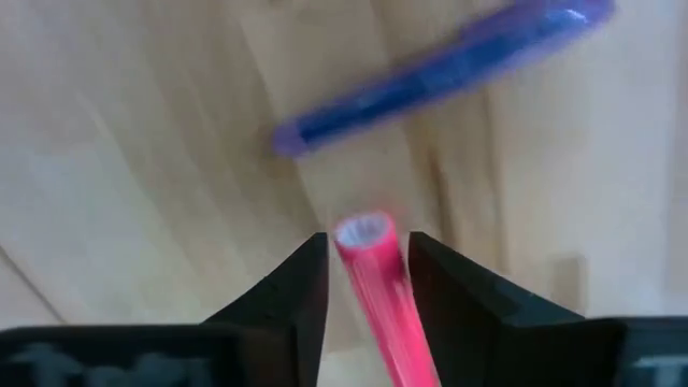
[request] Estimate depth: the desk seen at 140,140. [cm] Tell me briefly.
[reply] About 9.3 cm from the camera.
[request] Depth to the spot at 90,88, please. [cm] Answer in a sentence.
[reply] I'd say 8.7 cm.
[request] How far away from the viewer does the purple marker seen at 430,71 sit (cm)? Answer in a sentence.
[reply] The depth is 8.6 cm.
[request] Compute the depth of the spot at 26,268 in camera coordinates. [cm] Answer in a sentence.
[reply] The spot at 26,268 sits about 10.7 cm away.
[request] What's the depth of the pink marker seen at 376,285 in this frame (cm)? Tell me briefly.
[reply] Depth: 10.5 cm.
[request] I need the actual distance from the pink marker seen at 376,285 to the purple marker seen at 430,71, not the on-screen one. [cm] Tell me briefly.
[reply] Roughly 6.2 cm in a straight line.
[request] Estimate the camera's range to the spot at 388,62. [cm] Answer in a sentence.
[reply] That's 9.0 cm.
